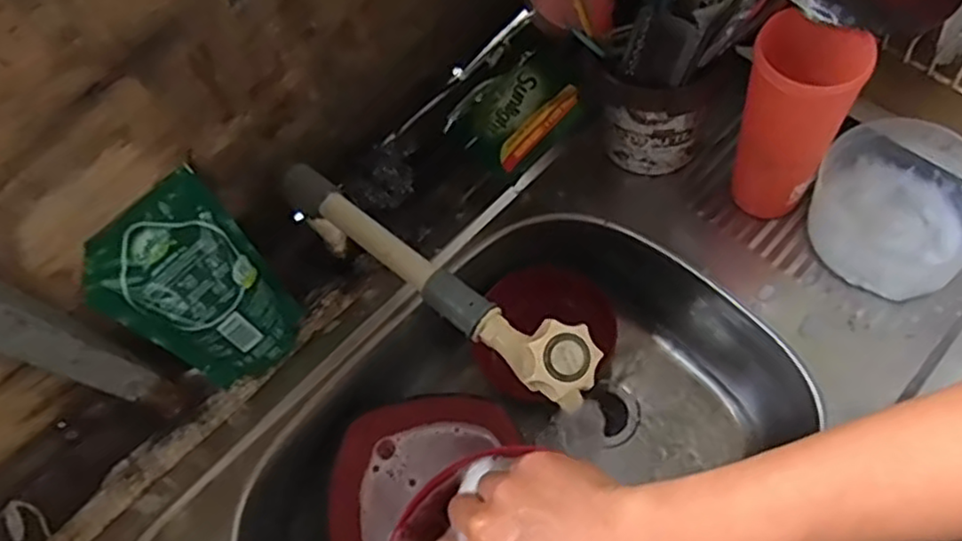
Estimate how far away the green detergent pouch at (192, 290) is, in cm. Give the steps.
Opposite edges: (124, 211), (258, 375)
True size ≈ 17.5 cm
Size in the image = √((258 − 124)² + (375 − 211)²) = 212 px
Focal length ≈ 670 px
Depth = focal length × true size / size in the image = 670 × 17.5 / 212 = 55.3 cm
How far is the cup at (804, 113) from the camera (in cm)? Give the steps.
Opposite edges: (825, 25), (760, 219)
True size ≈ 17.3 cm
Size in the image = √((825 − 760)² + (219 − 25)²) = 205 px
Depth = focal length × true size / size in the image = 670 × 17.3 / 205 = 56.5 cm
